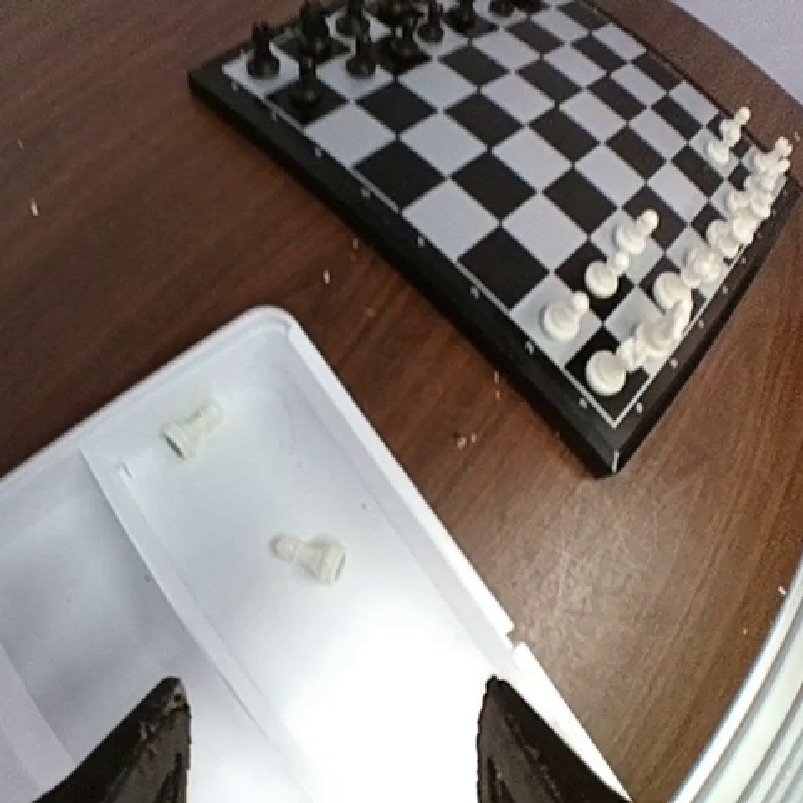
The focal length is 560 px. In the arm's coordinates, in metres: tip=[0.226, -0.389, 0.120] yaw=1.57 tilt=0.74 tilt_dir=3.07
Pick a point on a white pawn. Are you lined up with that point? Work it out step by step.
White pawn: pixel (633, 233)
Going straight down, the gripper lands at: (316, 652)
Offset right in the picture ≈ 0.143 m
Offset up in the picture ≈ 0.173 m
Picture right, in the arm's axes = (cos(yaw), sin(yaw)) = (cos(1.57), sin(1.57)) = (0.001, 1.000)
Picture up, in the arm's axes = (-sin(yaw), cos(yaw)) = (-1.000, 0.001)
Move = offset right · picture right + offset up · picture up = 0.143 · (0.001, 1.000) + 0.173 · (-1.000, 0.001) = (-0.173, 0.143) m
Goal = tip + move = (0.226, -0.389) + (-0.173, 0.143) = (0.053, -0.246) m
Length of the move = √((-0.173)² + 0.143²) = 0.224 m
Lined up (within 0.02 m)? 0.224 ≥ 0.02, so no
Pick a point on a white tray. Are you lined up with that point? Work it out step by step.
White tray: pixel (111, 567)
Going straight down, the gripper lands at: (316, 652)
Offset right in the picture ≈ -0.078 m
Offset up in the picture ≈ 0.028 m
Picture right, in the arm's axes = (cos(yaw), sin(yaw)) = (cos(1.57), sin(1.57)) = (0.001, 1.000)
Picture up, in the arm's axes = (-sin(yaw), cos(yaw)) = (-1.000, 0.001)
Move = offset right · picture right + offset up · picture up = -0.078 · (0.001, 1.000) + 0.028 · (-1.000, 0.001) = (-0.028, -0.078) m
Goal = tip + move = (0.226, -0.389) + (-0.028, -0.078) = (0.198, -0.467) m
Length of the move = √((-0.028)² + (-0.078)²) = 0.083 m
Lined up (within 0.02 m)? 0.083 ≥ 0.02, so no
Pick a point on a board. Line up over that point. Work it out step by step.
Board: pixel (491, 159)
Going straight down, the gripper lands at: (316, 652)
Offset right in the picture ≈ 0.080 m
Offset up in the picture ≈ 0.214 m
Picture right, in the arm's axes = (cos(yaw), sin(yaw)) = (cos(1.57), sin(1.57)) = (0.001, 1.000)
Picture up, in the arm's axes = (-sin(yaw), cos(yaw)) = (-1.000, 0.001)
Move = offset right · picture right + offset up · picture up = 0.080 · (0.001, 1.000) + 0.214 · (-1.000, 0.001) = (-0.214, 0.080) m
Goal = tip + move = (0.226, -0.389) + (-0.214, 0.080) = (0.012, -0.309) m
Length of the move = √((-0.214)² + 0.080²) = 0.228 m
Lined up before moving (within 0.02 m)? 0.228 ≥ 0.02, so no
